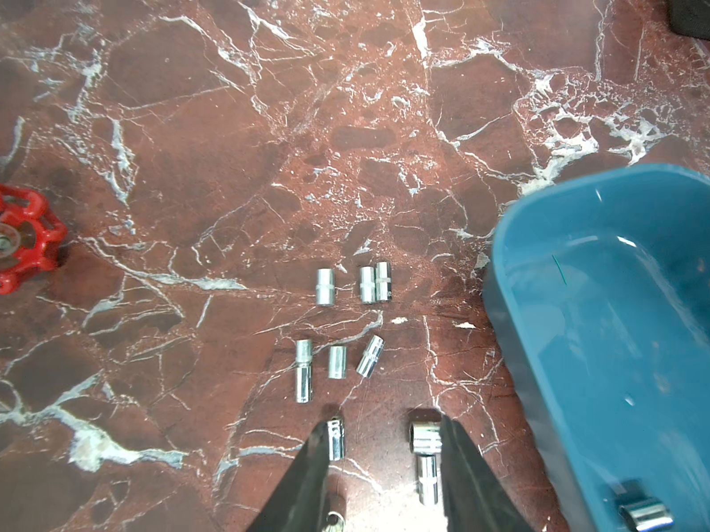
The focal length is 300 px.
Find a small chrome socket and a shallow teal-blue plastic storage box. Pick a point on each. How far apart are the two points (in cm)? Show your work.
Small chrome socket: pixel (376, 344), depth ≈ 20.1 cm
Shallow teal-blue plastic storage box: pixel (649, 296), depth ≈ 22.5 cm
Difference in the image plane ≈ 20.6 cm
Depth difference = 22.5 − 20.1 = 2.4 cm
Straight-line distance = √(difference in the image plane² + depth difference²) = √(20.6² + 2.4²) = 20.7 cm
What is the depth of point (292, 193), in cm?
23.0
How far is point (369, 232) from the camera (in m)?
0.23
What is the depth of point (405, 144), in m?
0.25
